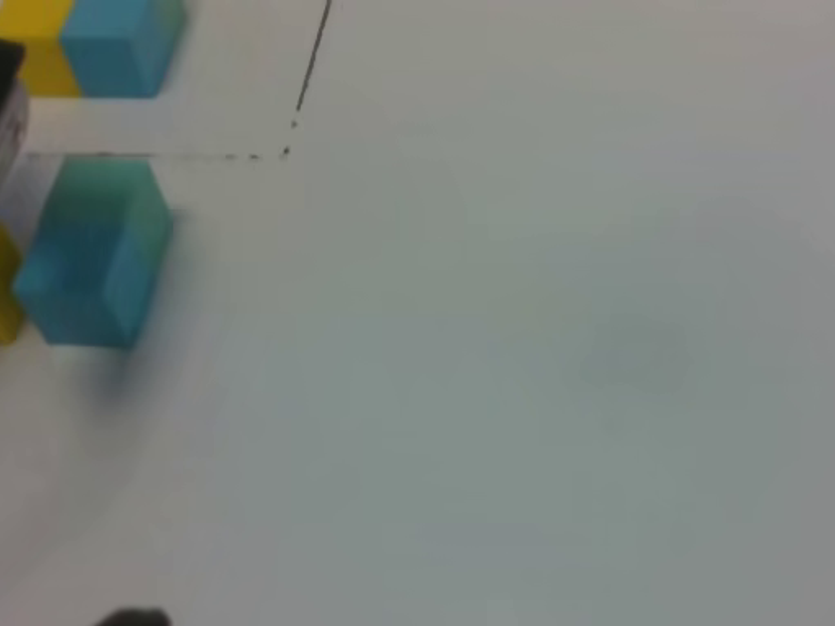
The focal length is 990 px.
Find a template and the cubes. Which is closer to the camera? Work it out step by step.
Template: at (108, 36), depth ≈ 50.9 cm
Cubes: at (93, 263), depth ≈ 42.3 cm
Comparison: 42.3 < 50.9
Closer: cubes
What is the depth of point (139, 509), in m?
0.391
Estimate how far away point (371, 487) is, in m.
0.395
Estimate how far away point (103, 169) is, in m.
0.457
